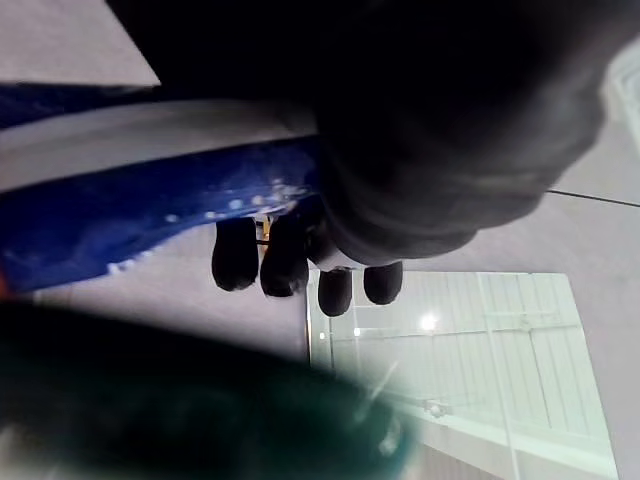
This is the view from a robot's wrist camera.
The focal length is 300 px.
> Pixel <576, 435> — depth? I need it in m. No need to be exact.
0.54 metres.
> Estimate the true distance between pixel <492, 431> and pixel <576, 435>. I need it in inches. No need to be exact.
8 inches.
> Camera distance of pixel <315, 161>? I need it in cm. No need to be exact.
7 centimetres.
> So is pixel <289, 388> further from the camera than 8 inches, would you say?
No.
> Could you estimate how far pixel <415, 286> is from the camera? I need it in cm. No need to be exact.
51 centimetres.
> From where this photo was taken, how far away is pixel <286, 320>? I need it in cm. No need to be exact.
43 centimetres.
